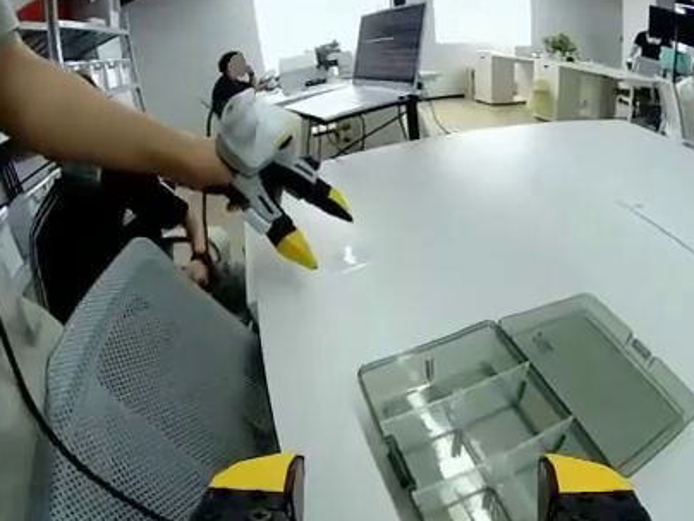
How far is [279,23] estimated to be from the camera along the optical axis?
328.1 centimetres

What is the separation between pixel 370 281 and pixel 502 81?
4.32 m

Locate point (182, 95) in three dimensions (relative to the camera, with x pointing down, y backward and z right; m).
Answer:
(-1.853, -3.474, -1.885)

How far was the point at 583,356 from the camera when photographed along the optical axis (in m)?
0.24

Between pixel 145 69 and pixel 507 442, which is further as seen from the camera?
pixel 145 69

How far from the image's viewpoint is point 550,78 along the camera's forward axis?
117.45 inches

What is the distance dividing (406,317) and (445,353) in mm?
88

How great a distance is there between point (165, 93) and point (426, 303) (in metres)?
4.21

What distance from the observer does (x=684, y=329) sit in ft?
0.82

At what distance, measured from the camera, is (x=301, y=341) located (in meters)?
0.36

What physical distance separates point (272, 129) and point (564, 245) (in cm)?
37.3

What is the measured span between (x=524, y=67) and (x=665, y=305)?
174.86 inches

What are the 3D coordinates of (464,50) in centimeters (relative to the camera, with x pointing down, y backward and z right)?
(-262.7, -376.9, 131.5)

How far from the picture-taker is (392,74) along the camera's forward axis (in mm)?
869

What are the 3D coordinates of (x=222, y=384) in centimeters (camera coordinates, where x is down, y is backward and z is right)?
(10.9, -30.7, -11.8)

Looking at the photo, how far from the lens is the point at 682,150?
2.229 ft

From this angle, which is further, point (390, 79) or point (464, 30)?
point (464, 30)

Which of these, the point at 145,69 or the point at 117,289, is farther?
the point at 145,69

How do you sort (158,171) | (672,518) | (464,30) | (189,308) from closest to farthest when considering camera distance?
(672,518)
(189,308)
(158,171)
(464,30)

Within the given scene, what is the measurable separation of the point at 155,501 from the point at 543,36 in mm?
5349

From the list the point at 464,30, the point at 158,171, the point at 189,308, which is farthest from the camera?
the point at 464,30

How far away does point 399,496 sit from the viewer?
0.692 ft

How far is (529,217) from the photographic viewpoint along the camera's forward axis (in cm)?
47.0
